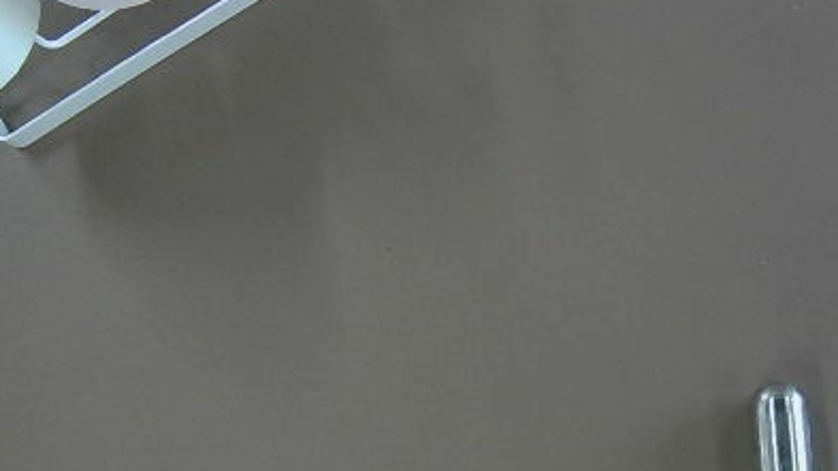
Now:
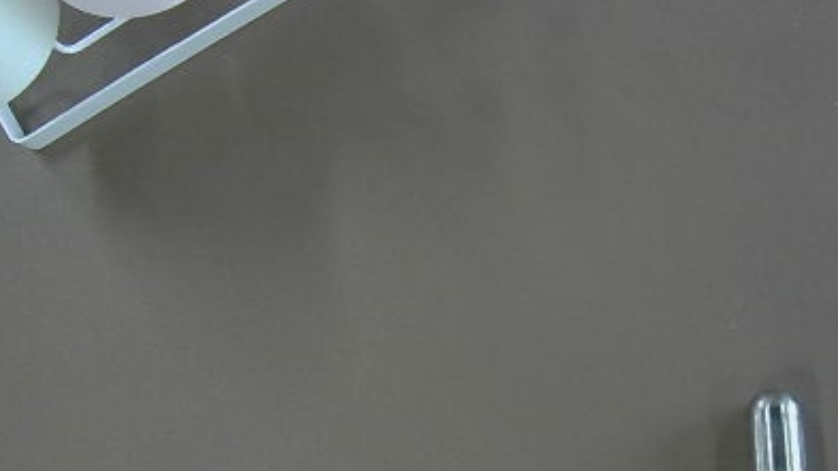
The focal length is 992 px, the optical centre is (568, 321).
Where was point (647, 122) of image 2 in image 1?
[644, 111]
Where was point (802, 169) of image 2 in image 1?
[804, 156]
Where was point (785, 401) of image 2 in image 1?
[789, 394]
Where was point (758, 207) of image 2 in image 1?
[759, 196]
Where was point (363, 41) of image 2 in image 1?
[353, 32]
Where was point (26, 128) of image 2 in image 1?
[10, 126]
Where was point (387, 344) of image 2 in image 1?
[382, 341]
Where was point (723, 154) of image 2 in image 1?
[723, 142]
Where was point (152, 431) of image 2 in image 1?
[144, 433]
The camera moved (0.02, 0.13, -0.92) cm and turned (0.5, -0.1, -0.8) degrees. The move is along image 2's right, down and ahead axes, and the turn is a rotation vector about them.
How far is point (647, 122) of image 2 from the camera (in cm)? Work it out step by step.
Match in image 1: (644, 111)
Lens distortion: small
With the camera's turn undone = (644, 111) rotated by (-0.5, 0.1, 0.8) degrees = (648, 121)
Parallax in x = 648 - 647 = 1 px, too small to triangulate
Estimated depth ≈ 45.7 cm
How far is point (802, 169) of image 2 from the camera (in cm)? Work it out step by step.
Match in image 1: (804, 156)
Lens distortion: small
With the camera's turn undone = (804, 156) rotated by (-0.5, 0.1, 0.8) degrees = (808, 168)
Parallax in x = 808 - 802 = 6 px, too small to triangulate
Estimated depth ≈ 45.2 cm
